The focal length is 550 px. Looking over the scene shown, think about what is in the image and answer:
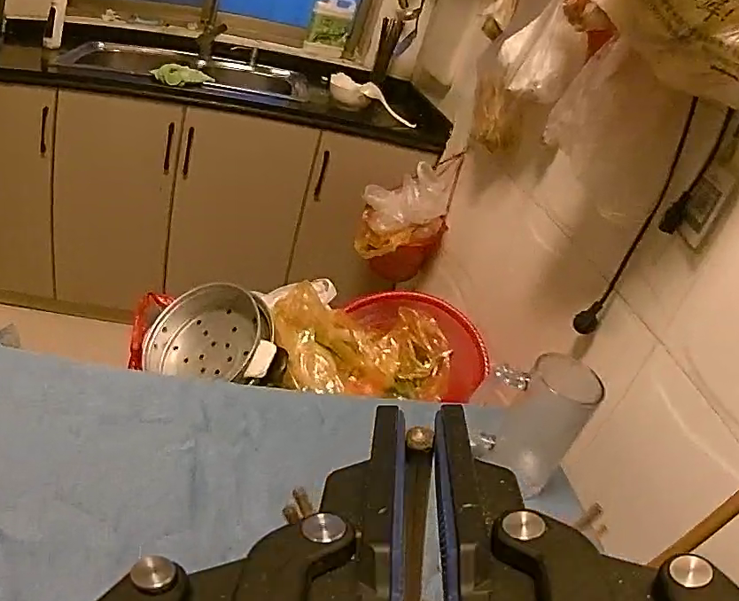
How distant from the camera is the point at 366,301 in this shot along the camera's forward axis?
3.450ft

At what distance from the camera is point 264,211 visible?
1.49 m

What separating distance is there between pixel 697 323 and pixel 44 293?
68.00 inches

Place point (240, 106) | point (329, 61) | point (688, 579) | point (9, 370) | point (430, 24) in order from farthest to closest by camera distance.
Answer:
point (329, 61) → point (430, 24) → point (240, 106) → point (9, 370) → point (688, 579)

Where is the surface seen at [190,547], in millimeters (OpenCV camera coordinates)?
(-153, 208, 409)

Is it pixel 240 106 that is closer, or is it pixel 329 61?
pixel 240 106

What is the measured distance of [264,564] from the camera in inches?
2.92

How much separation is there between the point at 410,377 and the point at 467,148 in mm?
618

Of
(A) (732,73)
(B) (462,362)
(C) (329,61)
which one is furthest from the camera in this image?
(C) (329,61)

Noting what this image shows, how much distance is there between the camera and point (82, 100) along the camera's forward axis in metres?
1.21

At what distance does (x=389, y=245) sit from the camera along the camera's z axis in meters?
1.32

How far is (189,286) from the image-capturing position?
1593 millimetres

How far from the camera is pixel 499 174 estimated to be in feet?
3.72

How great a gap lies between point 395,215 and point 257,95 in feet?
1.67

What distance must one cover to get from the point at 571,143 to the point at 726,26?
0.27m

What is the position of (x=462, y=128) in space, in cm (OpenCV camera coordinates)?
(23.9, -44.7, 134.9)

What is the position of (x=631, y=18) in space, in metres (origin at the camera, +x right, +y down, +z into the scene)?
(0.279, -0.306, 0.481)

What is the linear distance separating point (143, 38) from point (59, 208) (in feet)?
2.19

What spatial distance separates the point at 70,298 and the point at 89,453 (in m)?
1.31

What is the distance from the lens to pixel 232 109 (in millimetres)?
1303

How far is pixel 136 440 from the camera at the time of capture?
0.48 m

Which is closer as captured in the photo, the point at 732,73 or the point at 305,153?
the point at 732,73

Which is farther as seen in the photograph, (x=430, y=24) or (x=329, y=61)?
(x=329, y=61)
